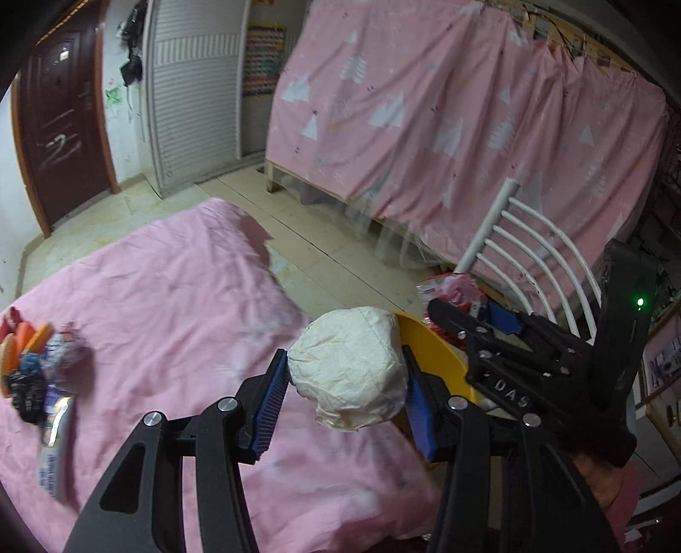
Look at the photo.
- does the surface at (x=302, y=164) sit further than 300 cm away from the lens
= No.
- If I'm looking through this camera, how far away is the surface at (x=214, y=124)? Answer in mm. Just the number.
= 1515
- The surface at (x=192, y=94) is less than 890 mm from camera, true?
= No.
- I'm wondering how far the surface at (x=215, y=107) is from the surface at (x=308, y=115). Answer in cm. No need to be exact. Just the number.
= 86
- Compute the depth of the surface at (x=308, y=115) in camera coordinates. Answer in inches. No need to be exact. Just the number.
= 48
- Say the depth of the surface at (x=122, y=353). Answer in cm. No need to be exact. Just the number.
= 16
